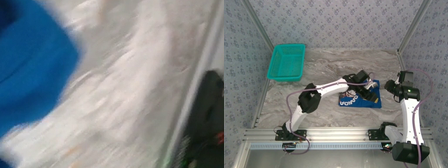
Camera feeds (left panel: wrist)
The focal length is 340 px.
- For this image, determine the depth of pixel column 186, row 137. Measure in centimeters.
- About 29.7 centimeters.
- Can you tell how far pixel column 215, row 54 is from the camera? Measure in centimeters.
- 34.1 centimeters.
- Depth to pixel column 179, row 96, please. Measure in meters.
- Roughly 0.298 meters.
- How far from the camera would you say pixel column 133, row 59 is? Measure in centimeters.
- 26.0 centimeters or so.
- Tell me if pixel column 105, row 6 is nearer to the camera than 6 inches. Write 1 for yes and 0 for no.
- 0
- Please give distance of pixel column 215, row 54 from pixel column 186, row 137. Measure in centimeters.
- About 9.8 centimeters, straight-line.
